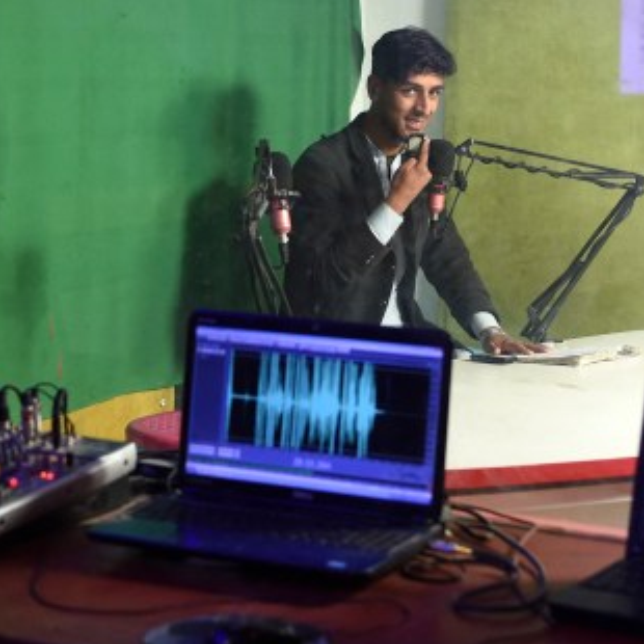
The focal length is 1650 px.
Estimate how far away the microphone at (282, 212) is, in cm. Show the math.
Edges: (283, 152), (283, 261)
Physical span across the line of sight: about 27.8 cm
Span in pixels = 261 - 152 = 109 px
Depth = focal length * physical span / span in pixels = 1650 * 27.8 / 109 = 420.8 cm
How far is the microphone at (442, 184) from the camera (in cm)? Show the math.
Edges: (438, 138), (438, 220)
Physical span across the line of sight: about 21.2 cm
Span in pixels = 220 - 138 = 82 px
Depth = focal length * physical span / span in pixels = 1650 * 21.2 / 82 = 426.6 cm
